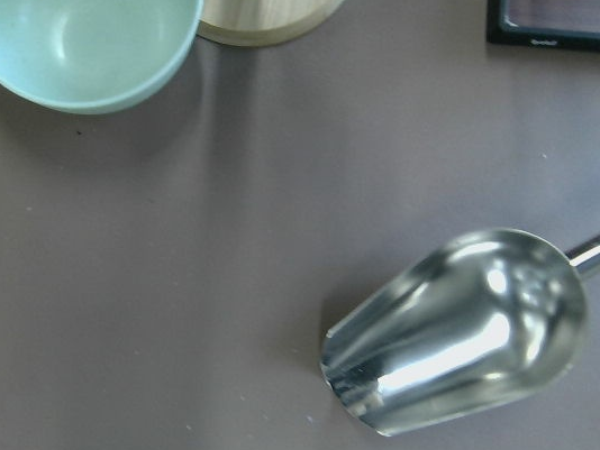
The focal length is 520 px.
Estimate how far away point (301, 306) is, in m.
0.327
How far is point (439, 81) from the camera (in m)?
0.338
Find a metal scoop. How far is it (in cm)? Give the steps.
Pixel: (479, 324)
Opposite edges: (443, 246), (491, 406)
Span in the image = sqrt((491 - 443)^2 + (406 - 246)^2) = 167 px
True span: about 9.6 cm
Depth = focal length * true span / span in the image = 520 * 9.6 / 167 = 29.9 cm
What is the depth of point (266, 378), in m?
0.324
